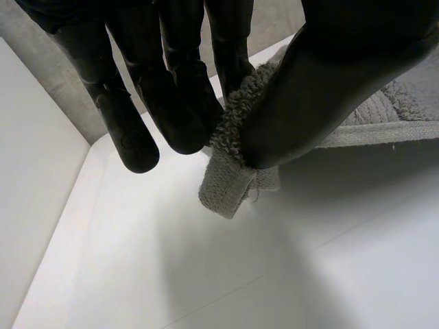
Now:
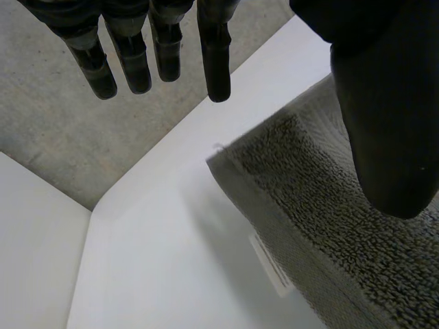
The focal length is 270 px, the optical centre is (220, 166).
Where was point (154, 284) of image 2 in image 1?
[138, 187]
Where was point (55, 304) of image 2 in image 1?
[56, 194]
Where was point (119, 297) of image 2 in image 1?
[109, 194]
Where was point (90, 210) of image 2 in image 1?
[89, 144]
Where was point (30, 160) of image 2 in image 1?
[52, 88]
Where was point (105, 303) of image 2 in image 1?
[97, 198]
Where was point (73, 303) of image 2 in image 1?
[69, 199]
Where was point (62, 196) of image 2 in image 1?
[70, 125]
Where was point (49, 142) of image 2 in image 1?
[71, 79]
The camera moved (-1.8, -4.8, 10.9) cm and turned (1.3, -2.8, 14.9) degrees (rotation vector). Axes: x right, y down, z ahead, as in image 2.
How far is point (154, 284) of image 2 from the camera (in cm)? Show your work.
Match in image 1: (138, 187)
Lens distortion: small
Without the rotation = (138, 187) rotated by (-1.3, 2.8, -14.9) degrees = (161, 211)
Shift in y = 211 - 284 = -73 px
Pixels from centre = 211 - 166 = 45 px
Depth = (focal length · move down - pixels from centre · move ahead) / shift = (270 · (-4.8) - 45 · 10.9) / (-73) = (-1296 - 490.5) / (-73) = -1786.5 / (-73) = 24.5 cm
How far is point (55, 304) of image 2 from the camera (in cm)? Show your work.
Match in image 1: (56, 194)
Lens distortion: small
Without the rotation = (56, 194) rotated by (-1.3, 2.8, -14.9) degrees = (86, 238)
Shift in y = 238 - 304 = -66 px
Pixels from centre = 238 - 166 = 72 px
Depth = (focal length · move down - pixels from centre · move ahead) / shift = (270 · (-4.8) - 72 · 10.9) / (-66) = (-1296 - 784.8) / (-66) = -2080.8 / (-66) = 31.5 cm
